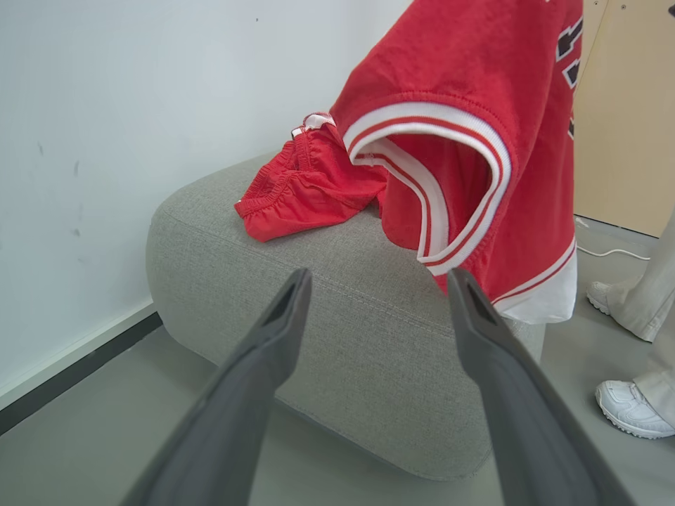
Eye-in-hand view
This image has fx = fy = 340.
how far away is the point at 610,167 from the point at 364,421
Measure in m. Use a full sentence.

The point at 364,421 and the point at 610,167 sit about 1.410 meters from each other.

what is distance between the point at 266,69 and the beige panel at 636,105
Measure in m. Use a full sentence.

In the real scene, the point at 266,69 and the beige panel at 636,105 are separated by 1.268 meters, point to point.

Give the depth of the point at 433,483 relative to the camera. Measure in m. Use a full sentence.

The depth at the point at 433,483 is 0.486 meters.

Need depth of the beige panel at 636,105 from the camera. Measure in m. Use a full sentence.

Relative to the camera, the beige panel at 636,105 sits at a depth of 1.086 meters.

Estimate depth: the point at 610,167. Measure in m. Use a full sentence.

The camera is separated from the point at 610,167 by 1.201 meters.

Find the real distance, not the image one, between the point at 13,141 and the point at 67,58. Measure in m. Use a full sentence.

A string stretched from the point at 13,141 to the point at 67,58 would measure 0.127 meters.

